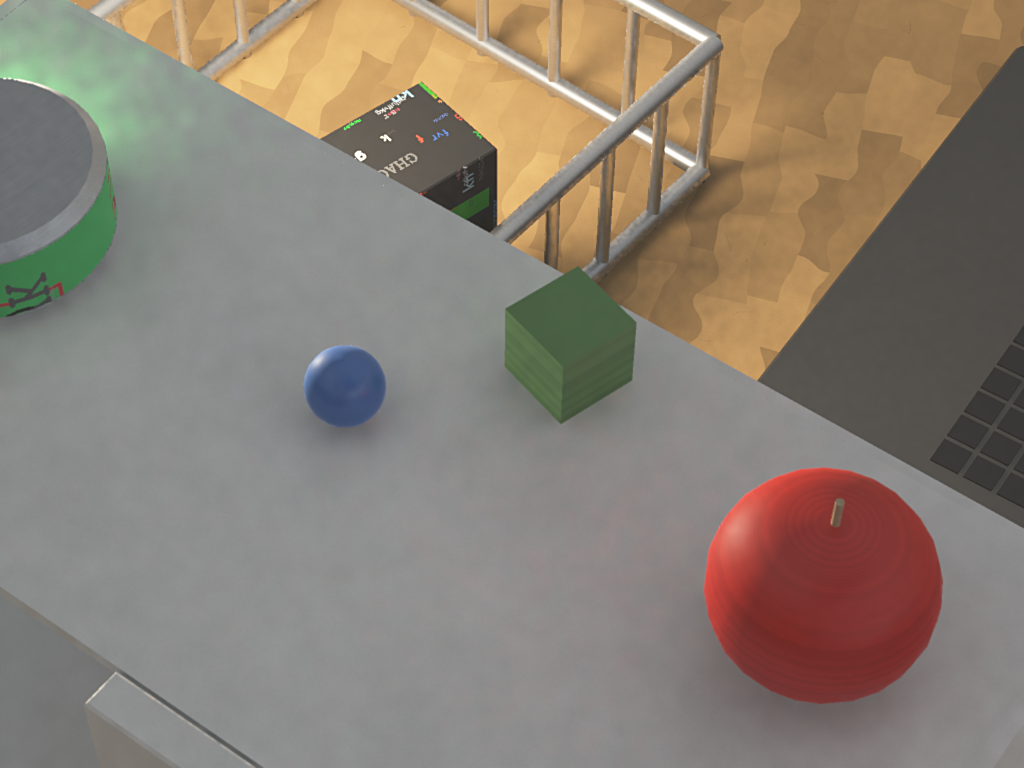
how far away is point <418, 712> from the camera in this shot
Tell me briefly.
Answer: Close to 0.664 m.
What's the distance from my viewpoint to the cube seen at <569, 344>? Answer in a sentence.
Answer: The depth is 0.711 m.
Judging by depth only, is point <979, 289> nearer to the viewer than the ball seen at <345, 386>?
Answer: No.
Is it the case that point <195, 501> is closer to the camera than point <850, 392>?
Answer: Yes.
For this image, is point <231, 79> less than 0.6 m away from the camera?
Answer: No.
